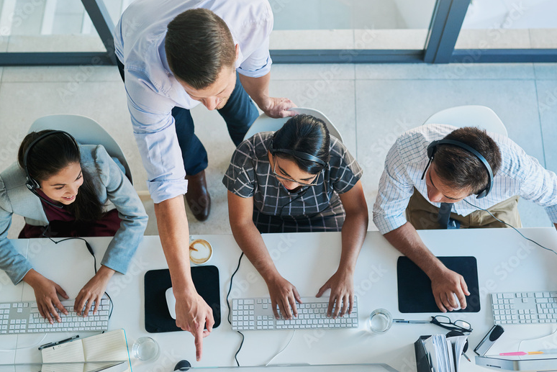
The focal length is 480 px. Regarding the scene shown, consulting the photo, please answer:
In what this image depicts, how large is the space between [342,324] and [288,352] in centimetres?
21

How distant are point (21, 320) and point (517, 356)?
1.70m

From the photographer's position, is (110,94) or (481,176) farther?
(110,94)

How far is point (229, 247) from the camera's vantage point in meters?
1.78

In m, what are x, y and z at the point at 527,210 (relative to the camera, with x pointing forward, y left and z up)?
(2.55, -1.34, -0.13)

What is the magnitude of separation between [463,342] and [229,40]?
1189 millimetres

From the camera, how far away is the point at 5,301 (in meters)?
1.74

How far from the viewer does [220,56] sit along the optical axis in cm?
119

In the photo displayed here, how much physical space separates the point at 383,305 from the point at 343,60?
169 cm

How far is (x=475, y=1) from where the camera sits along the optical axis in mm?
3061

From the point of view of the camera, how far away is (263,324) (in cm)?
168

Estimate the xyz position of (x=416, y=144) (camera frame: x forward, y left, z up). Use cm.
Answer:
(170, -49, 15)

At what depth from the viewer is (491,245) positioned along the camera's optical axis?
1.74 meters

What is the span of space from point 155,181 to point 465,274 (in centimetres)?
112

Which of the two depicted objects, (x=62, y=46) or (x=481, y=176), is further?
(x=62, y=46)

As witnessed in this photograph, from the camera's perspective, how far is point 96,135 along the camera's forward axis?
188 centimetres

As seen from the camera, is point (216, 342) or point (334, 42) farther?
point (334, 42)

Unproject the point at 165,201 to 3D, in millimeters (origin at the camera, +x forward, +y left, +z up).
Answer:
(1520, 357, -47)

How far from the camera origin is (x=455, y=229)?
1.82 meters

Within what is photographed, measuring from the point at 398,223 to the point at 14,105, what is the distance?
2397mm

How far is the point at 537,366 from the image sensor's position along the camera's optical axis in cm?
121
